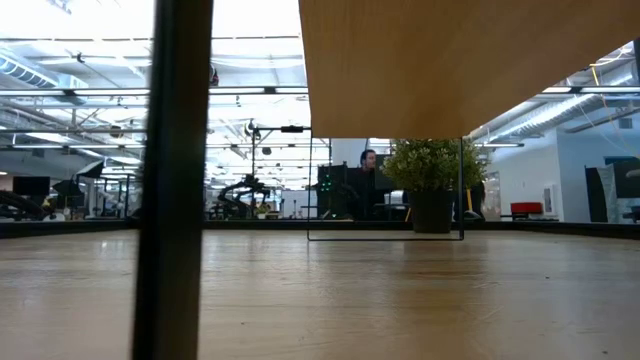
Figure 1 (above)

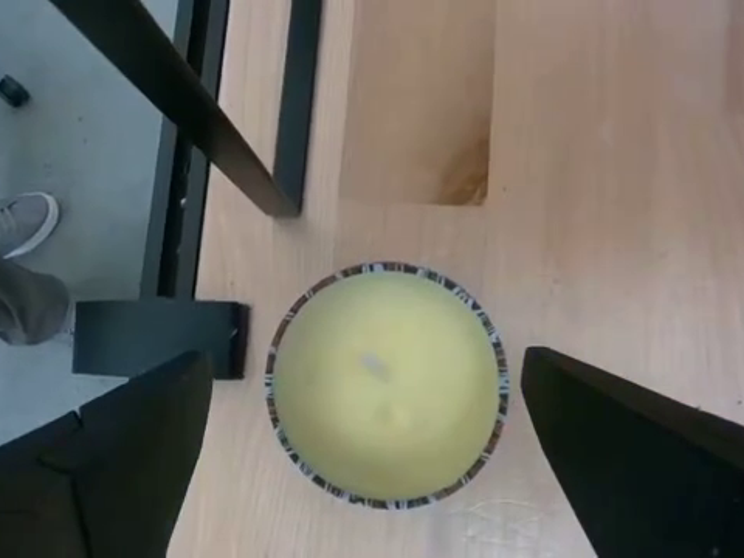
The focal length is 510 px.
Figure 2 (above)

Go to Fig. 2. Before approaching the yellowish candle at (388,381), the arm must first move 7 millimeters to the right and 10 millimeters down.
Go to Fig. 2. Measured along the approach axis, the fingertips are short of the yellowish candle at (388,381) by 11 millimeters.
